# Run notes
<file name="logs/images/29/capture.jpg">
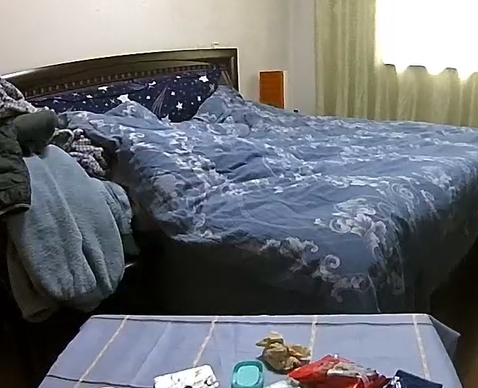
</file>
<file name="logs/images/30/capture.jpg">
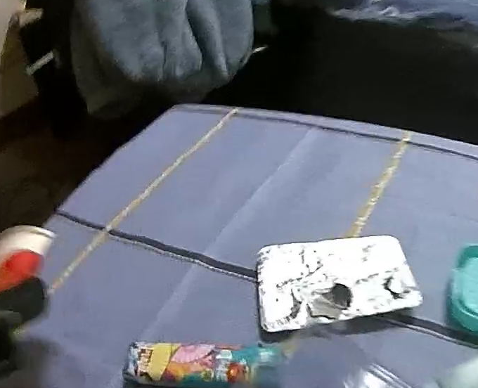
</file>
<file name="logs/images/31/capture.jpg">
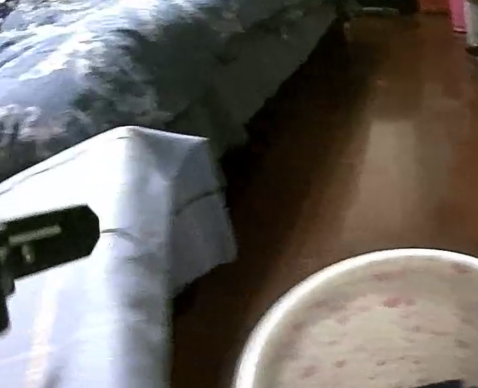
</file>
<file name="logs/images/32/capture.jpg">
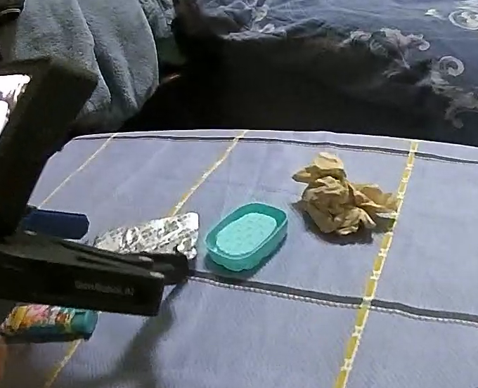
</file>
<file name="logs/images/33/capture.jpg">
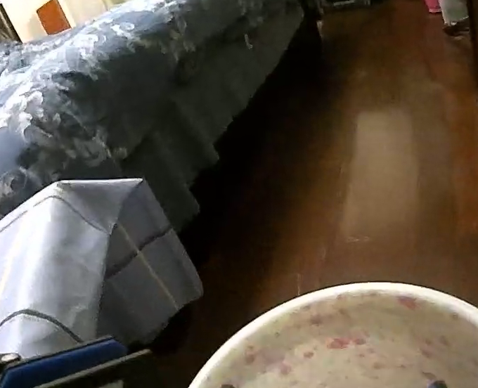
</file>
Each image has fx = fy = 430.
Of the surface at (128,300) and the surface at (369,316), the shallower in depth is the surface at (369,316).
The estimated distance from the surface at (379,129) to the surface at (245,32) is 48.9 cm.
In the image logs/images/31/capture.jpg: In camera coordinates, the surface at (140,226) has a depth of 31.3 cm.
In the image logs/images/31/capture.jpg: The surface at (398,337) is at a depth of 33.5 cm.
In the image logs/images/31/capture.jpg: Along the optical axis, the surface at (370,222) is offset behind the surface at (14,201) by 56.8 cm.
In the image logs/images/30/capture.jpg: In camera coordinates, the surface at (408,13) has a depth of 52.1 cm.
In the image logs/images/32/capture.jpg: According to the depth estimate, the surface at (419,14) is 49.3 cm from the camera.
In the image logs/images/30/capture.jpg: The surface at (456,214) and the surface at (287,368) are 14.9 cm apart.
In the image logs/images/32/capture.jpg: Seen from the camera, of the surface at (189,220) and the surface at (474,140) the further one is the surface at (474,140).
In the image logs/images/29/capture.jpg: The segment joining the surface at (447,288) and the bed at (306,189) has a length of 98.2 cm.
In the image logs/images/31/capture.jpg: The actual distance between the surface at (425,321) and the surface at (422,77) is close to 150.2 cm.
